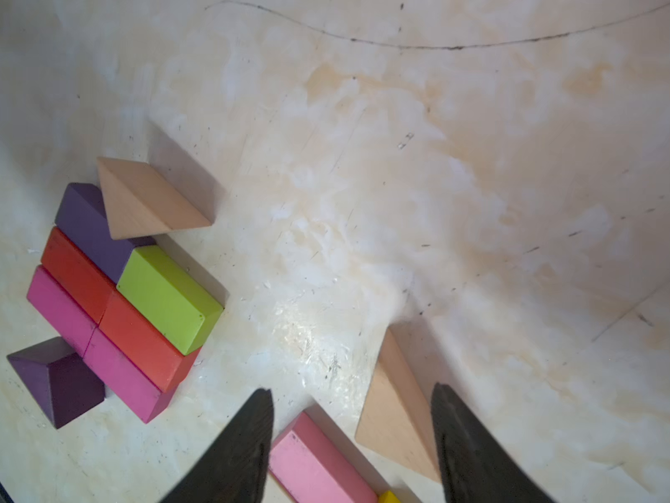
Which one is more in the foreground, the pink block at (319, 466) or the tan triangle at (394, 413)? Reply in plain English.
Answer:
That's the tan triangle.
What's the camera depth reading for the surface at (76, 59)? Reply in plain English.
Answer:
It's roughly 18.7 centimeters from the lens.
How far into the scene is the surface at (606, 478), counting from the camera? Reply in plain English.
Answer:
I'd estimate 12.6 centimeters.
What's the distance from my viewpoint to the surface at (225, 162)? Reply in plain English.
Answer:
Close to 16.3 centimeters.
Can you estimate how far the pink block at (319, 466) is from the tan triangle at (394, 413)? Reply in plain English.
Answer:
Somewhere around 5.5 centimeters.
